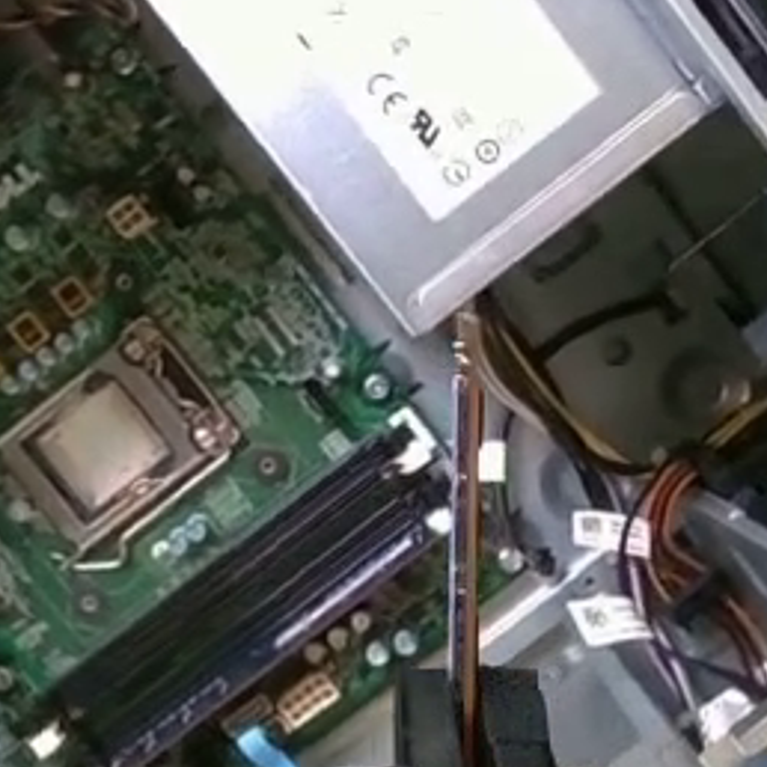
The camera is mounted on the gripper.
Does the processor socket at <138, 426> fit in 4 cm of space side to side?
no
